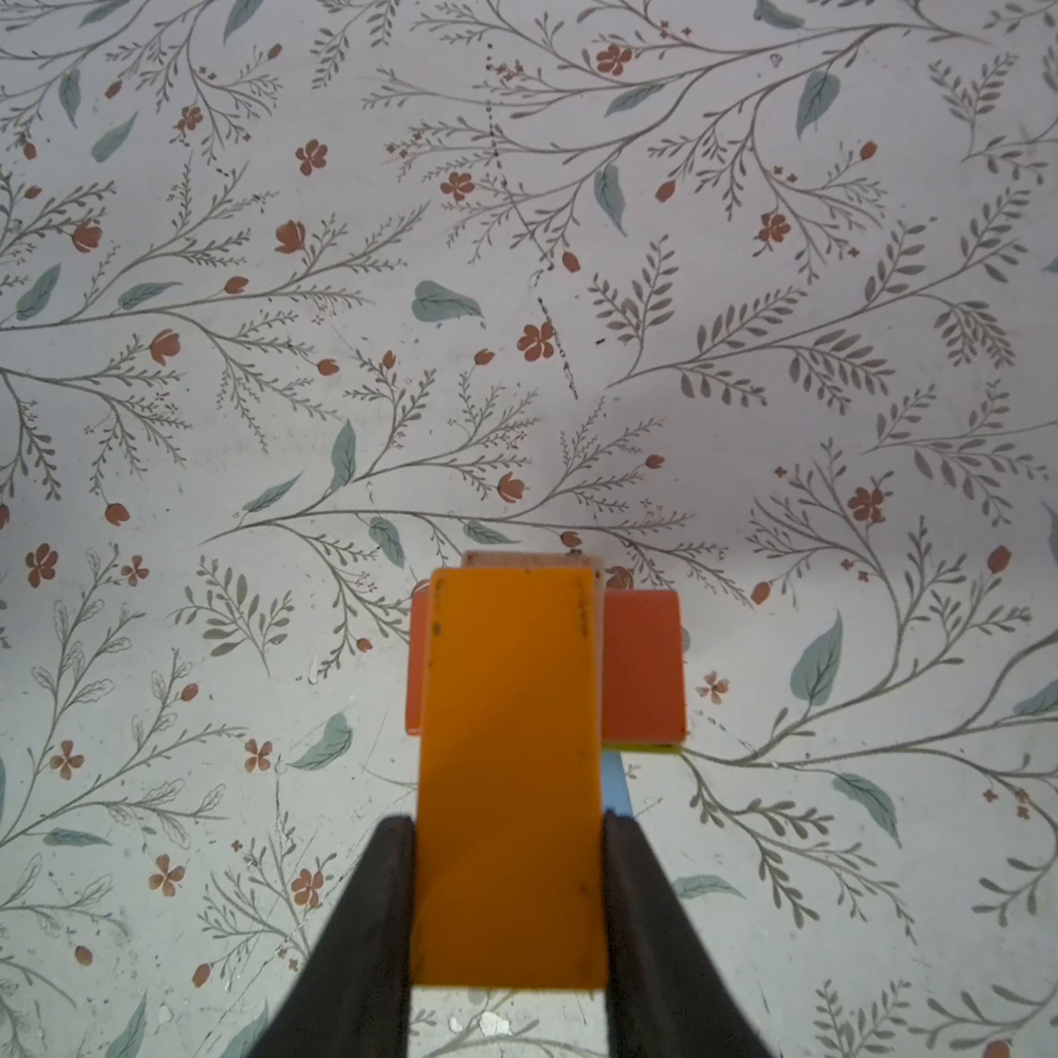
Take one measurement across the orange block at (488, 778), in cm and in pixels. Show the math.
Real size ≈ 2.8 cm
Edges: (420, 778), (599, 778)
Size in the image = 599 − 420 = 179 px
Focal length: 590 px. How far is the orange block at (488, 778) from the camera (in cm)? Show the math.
Distance from the camera = focal length × real size ÷ size in the image = 590 × 2.8 ÷ 179 = 9.2 cm
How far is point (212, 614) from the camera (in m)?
0.247
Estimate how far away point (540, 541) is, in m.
0.236
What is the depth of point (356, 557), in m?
0.244
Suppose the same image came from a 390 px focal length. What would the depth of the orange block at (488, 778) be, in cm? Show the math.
Distance from the camera = focal length × real size ÷ size in the image = 390 × 2.8 ÷ 179 = 6.1 cm
